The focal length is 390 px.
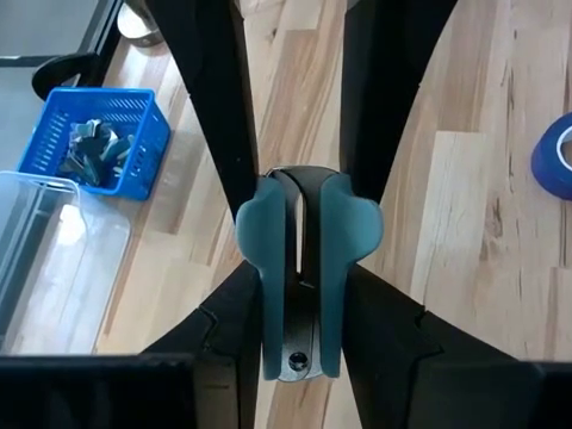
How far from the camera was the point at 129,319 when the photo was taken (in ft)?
1.22

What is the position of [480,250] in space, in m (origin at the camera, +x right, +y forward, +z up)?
(0.146, 0.297, -0.027)

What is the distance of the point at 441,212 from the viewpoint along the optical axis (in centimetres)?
31.4

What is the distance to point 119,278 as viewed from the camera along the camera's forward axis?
38.9 centimetres

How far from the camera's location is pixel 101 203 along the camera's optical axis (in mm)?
427

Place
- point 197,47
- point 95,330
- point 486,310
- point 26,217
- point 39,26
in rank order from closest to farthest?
point 197,47, point 486,310, point 95,330, point 26,217, point 39,26

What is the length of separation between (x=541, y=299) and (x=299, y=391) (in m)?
0.19

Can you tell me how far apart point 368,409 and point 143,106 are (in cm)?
39.5

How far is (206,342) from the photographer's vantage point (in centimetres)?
6.2

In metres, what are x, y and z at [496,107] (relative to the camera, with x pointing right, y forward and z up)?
(0.173, 0.328, 0.088)

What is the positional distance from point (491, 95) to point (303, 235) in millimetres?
311

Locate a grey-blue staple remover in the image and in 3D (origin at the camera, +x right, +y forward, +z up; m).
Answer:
(299, 243), at (0.003, 0.094, -0.007)

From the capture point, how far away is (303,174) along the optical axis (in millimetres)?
93

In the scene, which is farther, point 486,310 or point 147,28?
point 147,28

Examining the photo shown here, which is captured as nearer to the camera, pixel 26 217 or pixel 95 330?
pixel 95 330

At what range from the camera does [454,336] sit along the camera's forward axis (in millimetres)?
66

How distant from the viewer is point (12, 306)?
413mm

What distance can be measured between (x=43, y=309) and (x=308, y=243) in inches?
16.81
